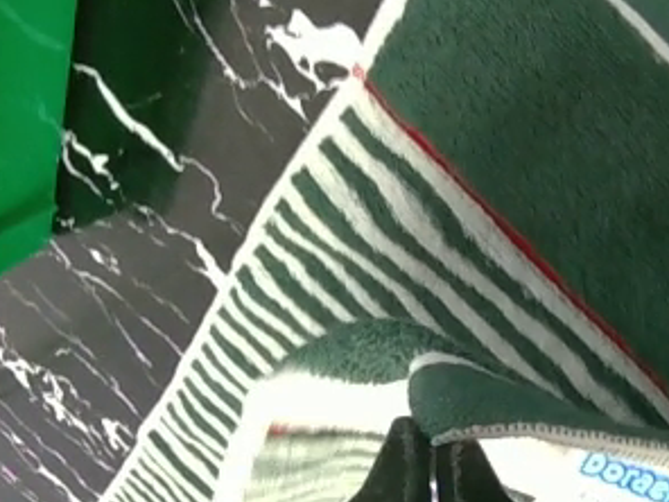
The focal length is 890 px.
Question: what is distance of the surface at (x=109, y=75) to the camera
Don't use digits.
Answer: thirty-five centimetres

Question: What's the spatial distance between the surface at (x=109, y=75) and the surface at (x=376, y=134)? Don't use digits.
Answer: thirteen centimetres

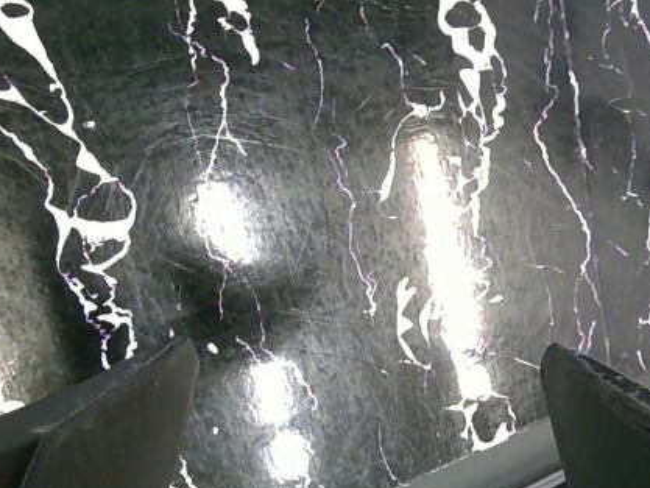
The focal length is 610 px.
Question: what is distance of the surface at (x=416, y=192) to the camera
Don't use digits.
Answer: twenty-four centimetres

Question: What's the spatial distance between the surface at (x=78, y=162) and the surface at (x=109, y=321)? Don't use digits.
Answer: five centimetres

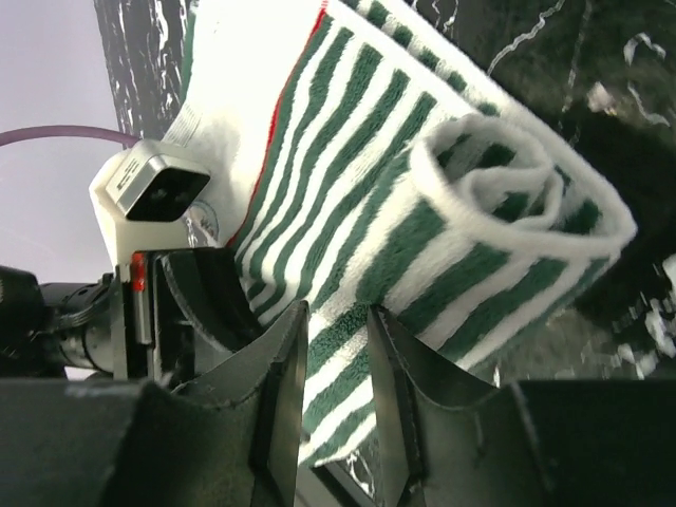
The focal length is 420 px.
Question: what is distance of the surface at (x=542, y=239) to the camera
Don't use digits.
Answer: eleven centimetres

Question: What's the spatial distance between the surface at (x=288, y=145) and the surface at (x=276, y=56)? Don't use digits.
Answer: four centimetres

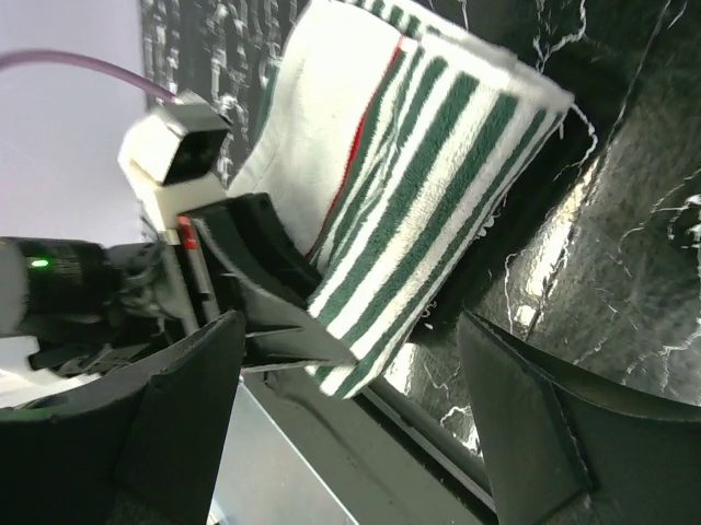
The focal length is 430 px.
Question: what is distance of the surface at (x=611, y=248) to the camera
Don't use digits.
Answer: nineteen centimetres

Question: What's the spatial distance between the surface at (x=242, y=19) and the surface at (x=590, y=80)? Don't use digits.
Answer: thirty centimetres

